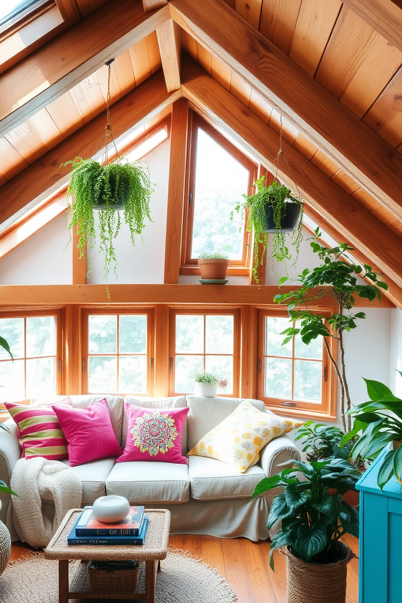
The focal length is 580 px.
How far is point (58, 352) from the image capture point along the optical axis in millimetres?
4653

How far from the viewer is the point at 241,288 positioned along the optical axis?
4229mm

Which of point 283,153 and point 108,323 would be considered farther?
point 108,323

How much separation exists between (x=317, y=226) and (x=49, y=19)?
2309mm

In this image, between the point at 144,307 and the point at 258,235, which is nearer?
the point at 258,235

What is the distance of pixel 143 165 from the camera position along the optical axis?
340cm

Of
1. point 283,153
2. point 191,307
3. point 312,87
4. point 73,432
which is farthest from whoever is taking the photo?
point 191,307

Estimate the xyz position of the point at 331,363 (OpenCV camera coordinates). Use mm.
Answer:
(985, 477, 4454)

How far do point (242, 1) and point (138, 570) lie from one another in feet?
8.65

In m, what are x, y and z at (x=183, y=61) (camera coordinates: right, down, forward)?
(-0.11, -1.39, 3.55)

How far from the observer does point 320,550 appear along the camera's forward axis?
2.58 m

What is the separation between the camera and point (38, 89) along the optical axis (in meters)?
2.36

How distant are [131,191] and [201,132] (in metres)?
1.62

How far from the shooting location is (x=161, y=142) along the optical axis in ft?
14.6

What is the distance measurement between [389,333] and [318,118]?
2.56m

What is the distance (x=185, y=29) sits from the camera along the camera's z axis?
2686 millimetres

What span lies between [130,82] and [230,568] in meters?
2.89

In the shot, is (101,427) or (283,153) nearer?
(283,153)

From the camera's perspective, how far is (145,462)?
12.9ft

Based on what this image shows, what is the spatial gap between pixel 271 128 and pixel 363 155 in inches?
48.6

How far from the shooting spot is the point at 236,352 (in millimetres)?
4710

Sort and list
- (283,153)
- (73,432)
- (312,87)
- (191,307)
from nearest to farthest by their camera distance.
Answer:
(312,87), (283,153), (73,432), (191,307)

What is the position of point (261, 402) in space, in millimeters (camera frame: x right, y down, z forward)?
(452, 755, 4327)
